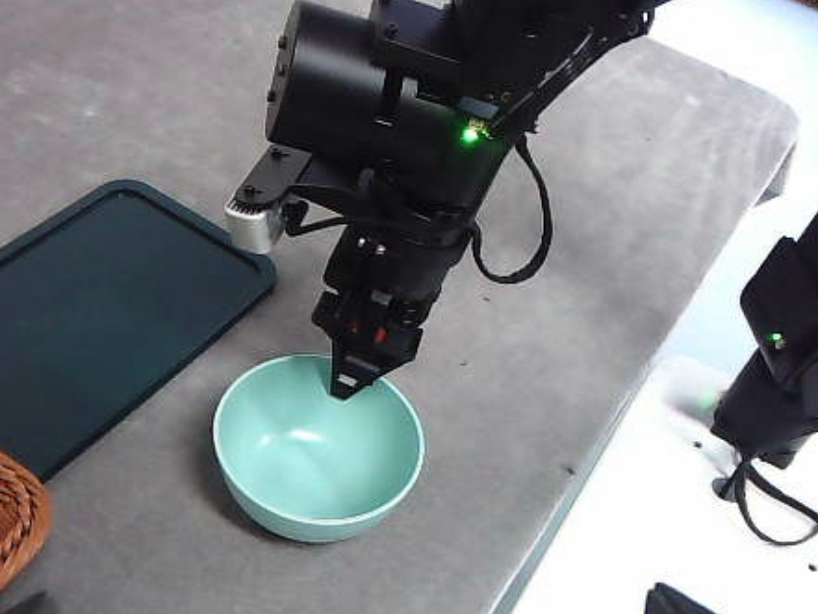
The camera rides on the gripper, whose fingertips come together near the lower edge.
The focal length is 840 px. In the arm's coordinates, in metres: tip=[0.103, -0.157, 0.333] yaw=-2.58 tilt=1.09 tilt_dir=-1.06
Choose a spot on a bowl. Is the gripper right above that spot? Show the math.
Bowl: at (321, 449)
Going straight down, the gripper lands: below the picture
Gap right in the picture ~ 0.007 m
Gap up in the picture ~ 0.270 m
Picture right, in the arm's axes = (cos(yaw), sin(yaw)) = (cos(-2.58), sin(-2.58)) = (-0.846, -0.533)
Picture up, in the arm's axes = (-sin(yaw), cos(yaw)) = (0.533, -0.846)
Move = gap right * picture right + gap up * picture up = 0.007 * (-0.846, -0.533) + 0.270 * (0.533, -0.846) = (0.138, -0.232) m
Goal = tip + move = (0.103, -0.157) + (0.138, -0.232) = (0.241, -0.389) m
Length of the move = sqrt(0.138**2 + (-0.232)**2) = 0.270 m
Lined up (within 0.02 m)? 0.270 >= 0.02, so no
